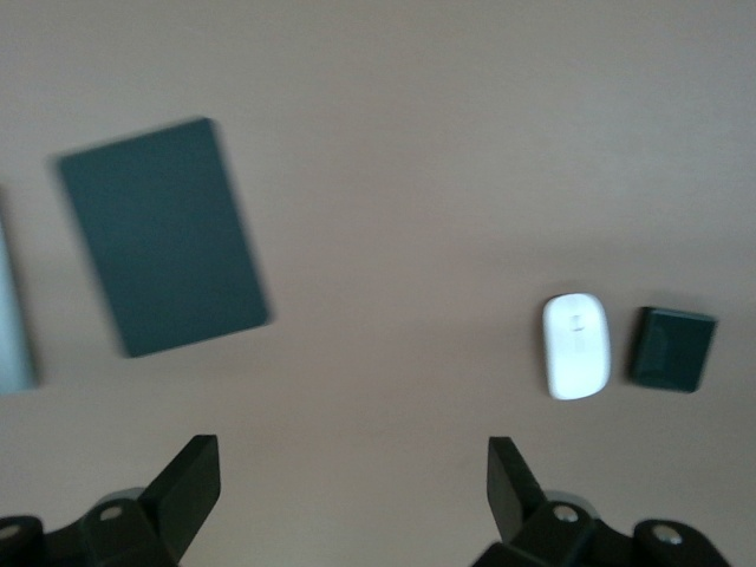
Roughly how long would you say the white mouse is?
0.106 m
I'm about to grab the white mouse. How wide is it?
0.061 m
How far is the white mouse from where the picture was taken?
0.445 m
